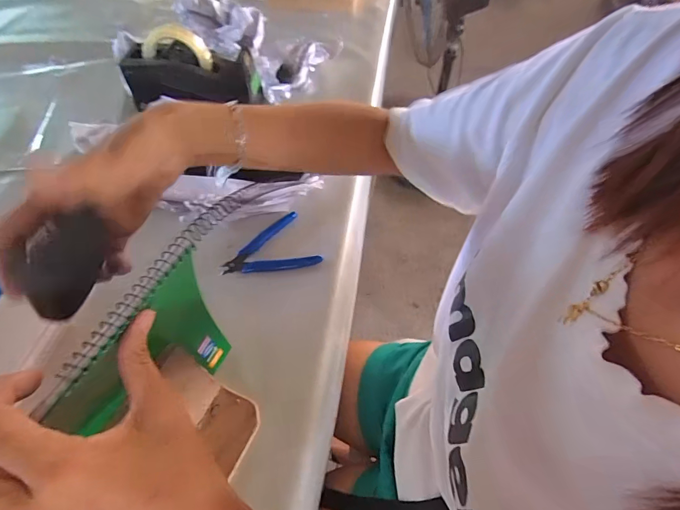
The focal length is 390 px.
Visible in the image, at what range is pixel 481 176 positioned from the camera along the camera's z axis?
12.73 inches

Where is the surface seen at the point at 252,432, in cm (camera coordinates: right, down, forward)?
(-8.2, 16.6, 36.6)

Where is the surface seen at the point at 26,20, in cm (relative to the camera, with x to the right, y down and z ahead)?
(-66.6, -49.7, 83.0)

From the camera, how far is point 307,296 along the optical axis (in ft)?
1.576

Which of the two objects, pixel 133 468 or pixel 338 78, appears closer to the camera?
pixel 133 468

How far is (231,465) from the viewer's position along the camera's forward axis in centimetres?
34.8

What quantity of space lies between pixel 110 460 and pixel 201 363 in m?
0.174

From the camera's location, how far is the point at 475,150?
1.029 feet

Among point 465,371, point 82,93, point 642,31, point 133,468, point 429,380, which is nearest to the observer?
point 133,468

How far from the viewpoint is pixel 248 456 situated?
35.7 cm

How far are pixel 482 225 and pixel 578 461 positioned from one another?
0.187 m

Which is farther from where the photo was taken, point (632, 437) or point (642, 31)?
point (642, 31)

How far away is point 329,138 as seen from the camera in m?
0.370

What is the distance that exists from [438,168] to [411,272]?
1.022 metres

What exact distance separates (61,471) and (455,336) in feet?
0.879

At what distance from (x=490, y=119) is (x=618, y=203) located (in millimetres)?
132

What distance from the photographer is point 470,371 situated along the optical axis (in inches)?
11.88

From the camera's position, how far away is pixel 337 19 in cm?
82.6

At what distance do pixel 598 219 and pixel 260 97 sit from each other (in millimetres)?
573

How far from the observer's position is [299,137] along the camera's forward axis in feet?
1.168

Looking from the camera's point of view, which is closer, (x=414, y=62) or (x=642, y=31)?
(x=642, y=31)

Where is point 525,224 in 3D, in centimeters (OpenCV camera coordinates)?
(12.4, -2.0, 26.2)

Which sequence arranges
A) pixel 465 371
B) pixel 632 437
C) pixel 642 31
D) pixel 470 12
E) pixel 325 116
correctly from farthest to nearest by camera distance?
1. pixel 470 12
2. pixel 325 116
3. pixel 465 371
4. pixel 642 31
5. pixel 632 437
